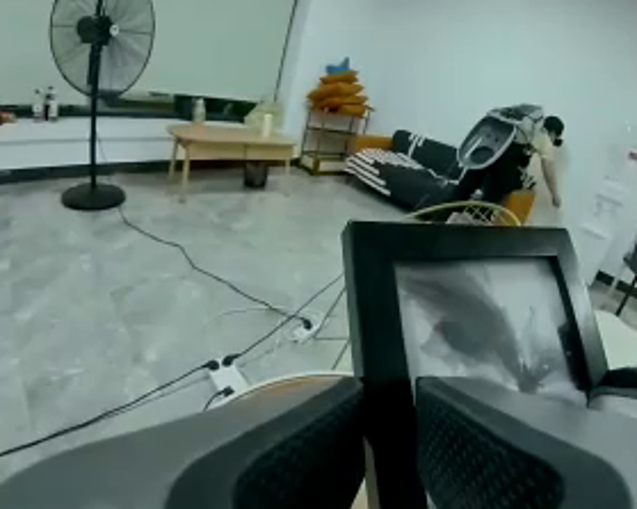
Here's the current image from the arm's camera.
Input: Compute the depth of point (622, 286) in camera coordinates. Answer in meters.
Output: Roughly 2.15 m from the viewpoint.
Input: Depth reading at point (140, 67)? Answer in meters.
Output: Depth: 1.78 m.
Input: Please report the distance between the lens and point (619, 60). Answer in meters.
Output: Around 1.77 m.
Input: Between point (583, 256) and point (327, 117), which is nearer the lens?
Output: Pretty sure it's point (583, 256).
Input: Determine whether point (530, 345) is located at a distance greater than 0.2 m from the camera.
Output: no
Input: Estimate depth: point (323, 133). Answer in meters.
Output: It's 3.52 m away.
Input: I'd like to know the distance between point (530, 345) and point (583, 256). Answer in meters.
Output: Roughly 2.81 m.
